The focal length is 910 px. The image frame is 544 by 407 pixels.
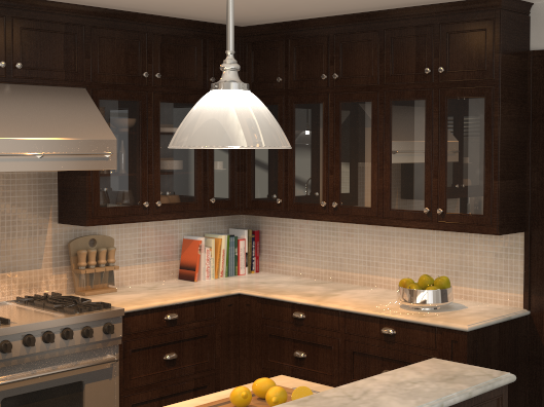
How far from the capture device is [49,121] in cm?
485

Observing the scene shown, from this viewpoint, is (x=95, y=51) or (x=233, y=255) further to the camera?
(x=233, y=255)

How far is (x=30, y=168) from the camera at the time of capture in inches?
184

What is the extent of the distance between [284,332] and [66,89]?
6.18 feet

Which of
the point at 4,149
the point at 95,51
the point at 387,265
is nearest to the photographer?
the point at 4,149

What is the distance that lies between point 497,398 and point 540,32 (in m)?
2.63

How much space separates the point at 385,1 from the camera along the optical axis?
4.86m

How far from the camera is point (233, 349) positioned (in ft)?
18.7

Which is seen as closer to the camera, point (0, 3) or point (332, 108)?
point (0, 3)

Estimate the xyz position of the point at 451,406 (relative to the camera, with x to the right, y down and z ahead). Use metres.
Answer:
(0.53, 0.59, 2.64)

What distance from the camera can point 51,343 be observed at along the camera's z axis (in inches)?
187

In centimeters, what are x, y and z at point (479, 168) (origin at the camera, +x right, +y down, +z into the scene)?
(111, -19, 479)

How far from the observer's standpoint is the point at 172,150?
570 centimetres

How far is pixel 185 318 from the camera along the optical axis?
543 cm

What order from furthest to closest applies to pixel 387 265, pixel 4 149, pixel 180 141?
pixel 387 265
pixel 4 149
pixel 180 141

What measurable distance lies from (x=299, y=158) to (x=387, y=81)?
83 centimetres

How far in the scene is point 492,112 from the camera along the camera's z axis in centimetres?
471

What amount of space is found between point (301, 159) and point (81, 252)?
1444 millimetres

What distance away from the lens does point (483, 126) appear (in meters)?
4.75

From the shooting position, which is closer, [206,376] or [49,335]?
[49,335]

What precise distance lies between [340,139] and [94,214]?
59.5 inches

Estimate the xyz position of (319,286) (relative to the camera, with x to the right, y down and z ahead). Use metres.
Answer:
(0.30, 0.53, 5.80)

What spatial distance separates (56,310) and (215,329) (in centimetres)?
102
